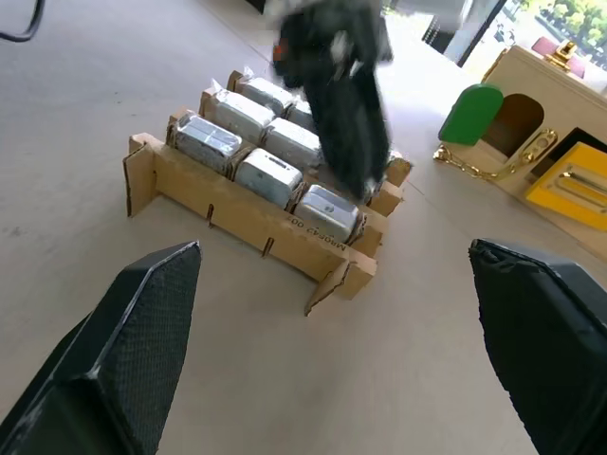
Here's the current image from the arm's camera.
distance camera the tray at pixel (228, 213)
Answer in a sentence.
The range from the camera to the tray at pixel (228, 213) is 25.5 cm.

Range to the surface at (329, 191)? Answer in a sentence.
The surface at (329, 191) has a depth from the camera of 26.5 cm.

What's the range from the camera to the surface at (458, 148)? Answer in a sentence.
The camera is separated from the surface at (458, 148) by 42.3 cm.

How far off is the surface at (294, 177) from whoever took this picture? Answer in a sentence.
The surface at (294, 177) lies at roughly 25.5 cm from the camera.

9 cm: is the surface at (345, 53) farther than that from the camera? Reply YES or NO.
YES

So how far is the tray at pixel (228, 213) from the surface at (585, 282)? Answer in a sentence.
Taking depth into account, the tray at pixel (228, 213) and the surface at (585, 282) are 21.4 cm apart.

